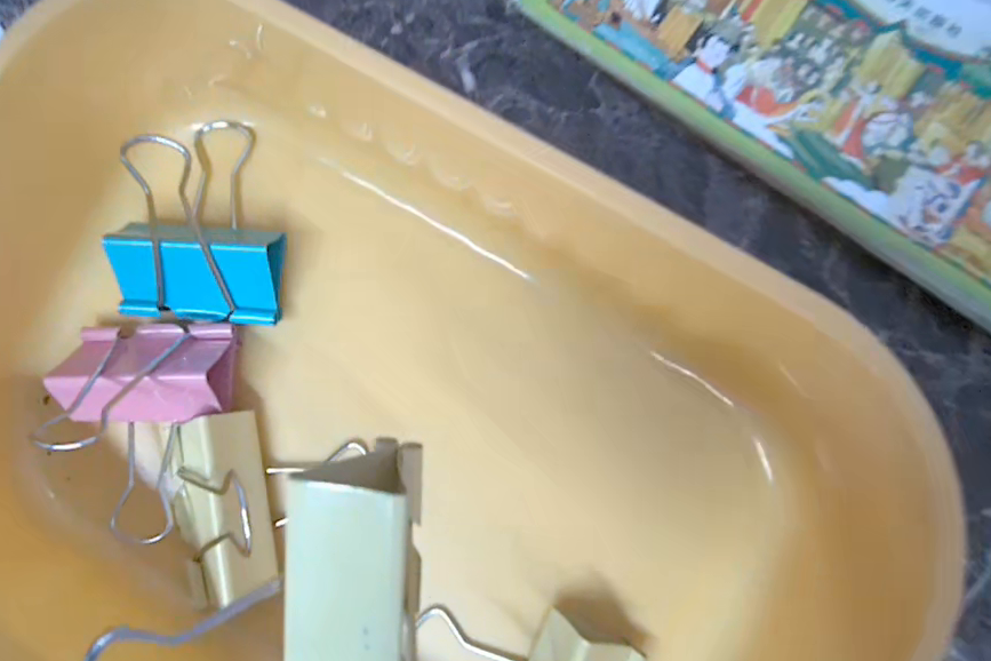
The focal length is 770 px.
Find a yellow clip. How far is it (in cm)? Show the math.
Position in the image: (218, 475)
Endpoints: (206, 417), (234, 602)
Apparent size = sqrt((234 - 206)**2 + (602 - 417)**2) = 187 px
True size ~ 5.0 cm
Depth = focal length * true size / apparent size = 770 * 5.0 / 187 = 20.6 cm
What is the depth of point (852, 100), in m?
0.22
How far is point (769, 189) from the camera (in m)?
0.23
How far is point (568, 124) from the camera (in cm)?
23.7
